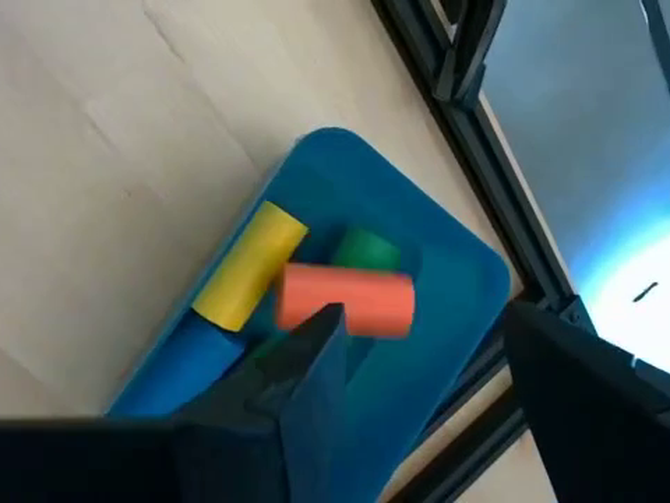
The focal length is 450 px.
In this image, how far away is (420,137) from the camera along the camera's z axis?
0.261m

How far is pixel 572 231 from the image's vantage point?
56.65 inches

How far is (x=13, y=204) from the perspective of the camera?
0.209 m

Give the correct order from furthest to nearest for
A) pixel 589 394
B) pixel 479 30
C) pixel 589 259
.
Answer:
1. pixel 589 259
2. pixel 479 30
3. pixel 589 394

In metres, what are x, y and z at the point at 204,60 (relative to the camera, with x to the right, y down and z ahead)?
(-0.061, -0.090, 0.220)

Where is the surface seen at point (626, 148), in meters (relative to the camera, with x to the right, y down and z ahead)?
(0.987, -0.348, 1.444)

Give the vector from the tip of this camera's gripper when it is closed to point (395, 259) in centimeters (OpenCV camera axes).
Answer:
(1.1, -1.4, 12.4)

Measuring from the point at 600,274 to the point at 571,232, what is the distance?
0.719 ft

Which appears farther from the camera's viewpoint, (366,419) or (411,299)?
(366,419)

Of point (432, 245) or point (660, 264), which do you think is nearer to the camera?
point (432, 245)

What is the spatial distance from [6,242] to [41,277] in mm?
20

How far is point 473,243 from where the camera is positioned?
220 millimetres

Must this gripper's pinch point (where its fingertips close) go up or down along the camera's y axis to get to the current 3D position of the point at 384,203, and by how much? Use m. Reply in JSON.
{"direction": "up", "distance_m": 0.043}

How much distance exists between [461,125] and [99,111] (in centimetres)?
17.9

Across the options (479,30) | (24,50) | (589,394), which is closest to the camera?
(589,394)

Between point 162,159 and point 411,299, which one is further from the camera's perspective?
point 162,159

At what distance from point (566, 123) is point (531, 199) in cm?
128.5

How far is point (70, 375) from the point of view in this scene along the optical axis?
0.751 feet

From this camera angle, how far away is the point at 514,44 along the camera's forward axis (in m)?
1.243

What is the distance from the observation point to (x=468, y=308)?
0.235 metres

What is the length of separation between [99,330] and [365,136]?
0.546 feet

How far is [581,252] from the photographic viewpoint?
1.466 m

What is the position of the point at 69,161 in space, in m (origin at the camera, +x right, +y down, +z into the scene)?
(-0.117, -0.040, 0.212)

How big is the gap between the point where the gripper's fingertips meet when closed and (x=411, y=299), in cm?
9.6

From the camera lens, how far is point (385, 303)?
0.200m

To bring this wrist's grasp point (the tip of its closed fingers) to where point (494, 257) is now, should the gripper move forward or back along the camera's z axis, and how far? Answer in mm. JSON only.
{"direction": "forward", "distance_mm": 111}

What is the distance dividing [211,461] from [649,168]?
1861 mm
